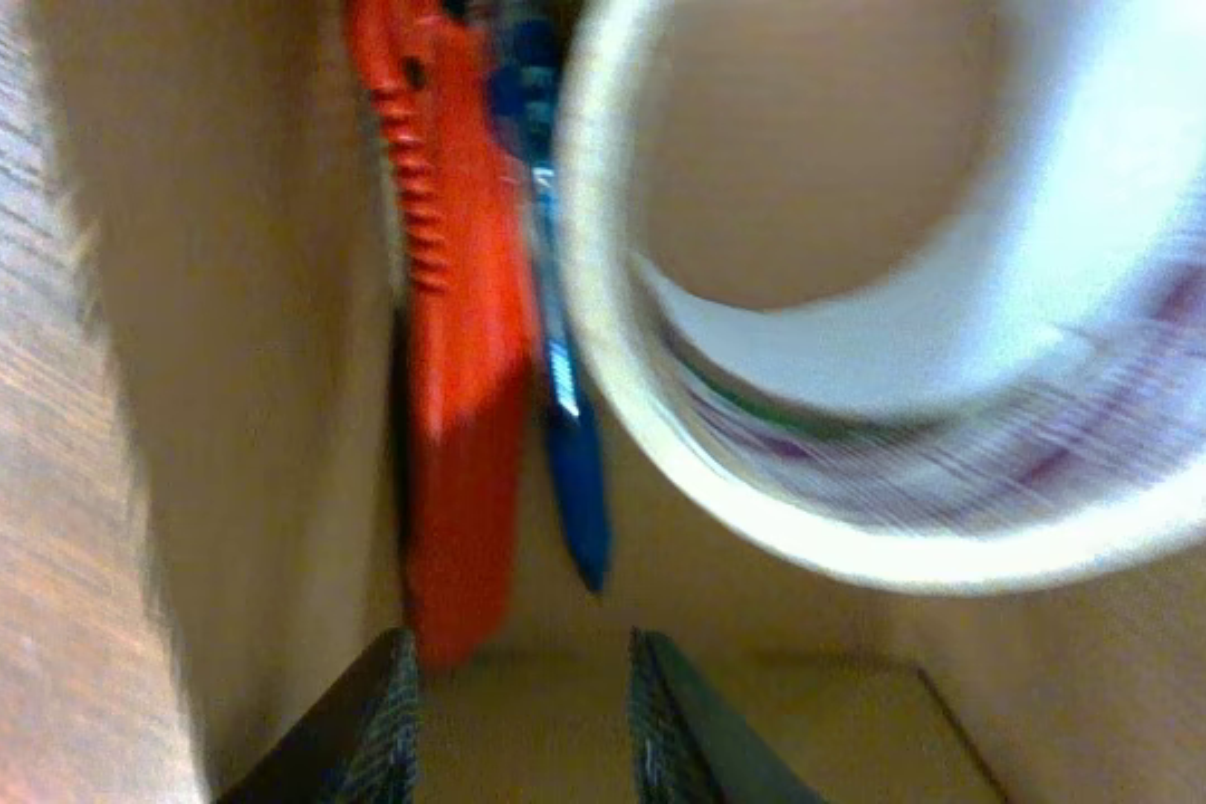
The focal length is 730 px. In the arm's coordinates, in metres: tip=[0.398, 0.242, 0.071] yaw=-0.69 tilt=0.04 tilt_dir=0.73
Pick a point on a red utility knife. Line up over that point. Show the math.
Red utility knife: pixel (420, 52)
Spot straight below the gripper: (524, 441)
Offset right in the image ~ -0.018 m
Offset up in the image ~ 0.076 m
Image right, in the arm's axes = (cos(yaw), sin(yaw)) = (cos(-0.69), sin(-0.69)) = (0.771, -0.637)
Image up, in the arm's axes = (-sin(yaw), cos(yaw)) = (0.637, 0.771)
Move = offset right * image right + offset up * image up = -0.018 * (0.771, -0.637) + 0.076 * (0.637, 0.771) = (0.035, 0.070) m
New position = tip + move = (0.398, 0.242) + (0.035, 0.070) = (0.433, 0.312) m
Length of the move = sqrt(0.035**2 + 0.070**2) = 0.078 m
Lined up already (within 0.02 m)? 0.078 >= 0.02, so no
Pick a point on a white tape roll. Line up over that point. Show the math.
White tape roll: pixel (1075, 472)
Spot straight below the gripper: (524, 441)
Offset right in the image ~ 0.070 m
Offset up in the image ~ 0.025 m (as if seen from straight overhead; perspective puts the point's pixel below the landing spot)
Image right, in the arm's axes = (cos(yaw), sin(yaw)) = (cos(-0.69), sin(-0.69)) = (0.771, -0.637)
Image up, in the arm's axes = (-sin(yaw), cos(yaw)) = (0.637, 0.771)
Move = offset right * image right + offset up * image up = 0.070 * (0.771, -0.637) + 0.025 * (0.637, 0.771) = (0.070, -0.025) m
New position = tip + move = (0.398, 0.242) + (0.070, -0.025) = (0.468, 0.217) m
Length of the move = sqrt(0.070**2 + (-0.025)**2) = 0.074 m
Lined up already (within 0.02 m)? 0.074 >= 0.02, so no
